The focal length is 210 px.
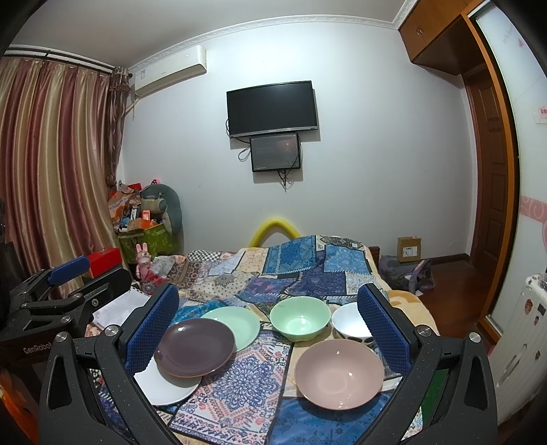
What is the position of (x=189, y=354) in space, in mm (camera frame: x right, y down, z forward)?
(-178, 289, 395)

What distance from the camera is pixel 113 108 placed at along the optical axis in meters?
1.573

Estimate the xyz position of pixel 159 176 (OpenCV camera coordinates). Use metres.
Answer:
(-1.106, -0.517, 1.921)

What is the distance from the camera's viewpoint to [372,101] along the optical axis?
1435mm

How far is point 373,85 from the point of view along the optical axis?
138.7cm

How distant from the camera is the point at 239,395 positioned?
298 mm

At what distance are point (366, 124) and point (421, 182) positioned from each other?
737 mm

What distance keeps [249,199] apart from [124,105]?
1896 millimetres

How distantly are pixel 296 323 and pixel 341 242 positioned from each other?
58.0cm

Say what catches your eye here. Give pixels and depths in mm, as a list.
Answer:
- bedspread (236, 387): 320 mm
- green plate (236, 323): 529 mm
- white plate (168, 385): 311 mm
- white bowl (350, 323): 466 mm
- green bowl (300, 317): 524 mm
- cardboard box (409, 250): 1398 mm

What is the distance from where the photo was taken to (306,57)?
1.417m

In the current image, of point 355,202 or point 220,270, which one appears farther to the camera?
point 355,202

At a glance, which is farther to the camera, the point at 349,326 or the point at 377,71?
the point at 377,71

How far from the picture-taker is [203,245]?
2.013 metres

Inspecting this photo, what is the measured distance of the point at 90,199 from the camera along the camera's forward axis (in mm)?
1394

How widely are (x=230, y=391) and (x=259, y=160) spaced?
1.605 meters

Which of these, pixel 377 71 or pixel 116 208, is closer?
pixel 377 71

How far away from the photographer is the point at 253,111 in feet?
5.137
